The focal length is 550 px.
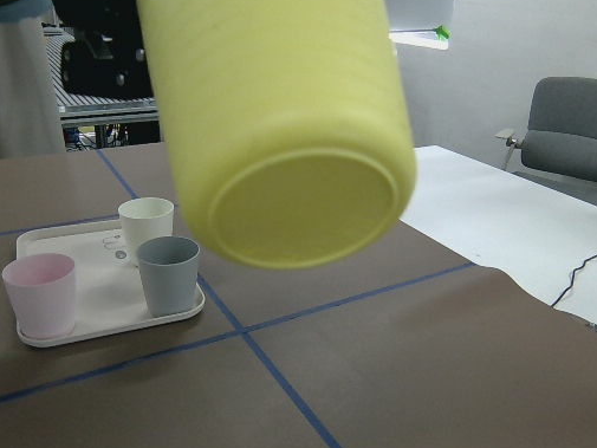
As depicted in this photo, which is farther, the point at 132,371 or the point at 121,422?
the point at 132,371

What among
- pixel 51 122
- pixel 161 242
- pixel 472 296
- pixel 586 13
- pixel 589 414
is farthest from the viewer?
pixel 586 13

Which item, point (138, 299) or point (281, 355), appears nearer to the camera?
point (281, 355)

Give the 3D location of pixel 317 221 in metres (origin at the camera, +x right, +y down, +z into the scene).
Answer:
(0.006, -0.001, 0.186)

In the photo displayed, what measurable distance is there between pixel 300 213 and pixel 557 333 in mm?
622

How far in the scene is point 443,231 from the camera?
1.208m

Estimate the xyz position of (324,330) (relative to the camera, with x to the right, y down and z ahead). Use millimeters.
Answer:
(32, 131, 672)

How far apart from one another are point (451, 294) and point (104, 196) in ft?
2.115

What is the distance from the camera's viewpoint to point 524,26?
2754 mm

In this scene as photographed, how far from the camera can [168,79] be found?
178 millimetres

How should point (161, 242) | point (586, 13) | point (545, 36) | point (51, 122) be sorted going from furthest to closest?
point (545, 36), point (586, 13), point (51, 122), point (161, 242)

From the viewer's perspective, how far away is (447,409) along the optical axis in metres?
0.560

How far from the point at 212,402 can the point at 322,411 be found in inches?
4.37

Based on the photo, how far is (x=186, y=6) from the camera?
172 mm

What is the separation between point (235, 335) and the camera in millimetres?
652

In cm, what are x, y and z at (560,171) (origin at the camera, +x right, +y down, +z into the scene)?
(118.5, -23.5, 250.4)

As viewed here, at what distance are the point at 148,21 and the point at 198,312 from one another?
0.526 m

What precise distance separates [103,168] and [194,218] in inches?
41.82

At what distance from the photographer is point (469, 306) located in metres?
0.738

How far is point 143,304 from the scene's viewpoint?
0.697 meters

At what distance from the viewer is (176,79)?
0.570 feet

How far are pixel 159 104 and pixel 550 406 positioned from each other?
0.545m

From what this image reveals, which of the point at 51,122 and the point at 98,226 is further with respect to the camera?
the point at 51,122
